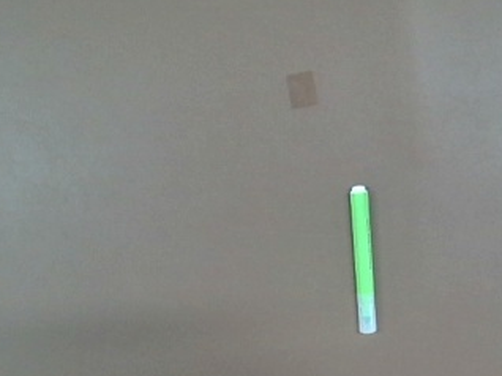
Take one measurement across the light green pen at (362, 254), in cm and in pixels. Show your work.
Actual size ≈ 13.5 cm
Edge pixels: (358, 185), (368, 333)
Apparent size = sqrt((368 - 358)^2 + (333 - 185)^2) = 148 px
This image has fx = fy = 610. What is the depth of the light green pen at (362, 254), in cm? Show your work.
Distance from the camera = focal length * actual size / apparent size = 610 * 13.5 / 148 = 55.6 cm
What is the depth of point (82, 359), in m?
0.57
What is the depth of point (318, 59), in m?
0.54
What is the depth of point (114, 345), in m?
0.57
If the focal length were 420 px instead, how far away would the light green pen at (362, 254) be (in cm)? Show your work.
Distance from the camera = focal length * actual size / apparent size = 420 * 13.5 / 148 = 38.3 cm
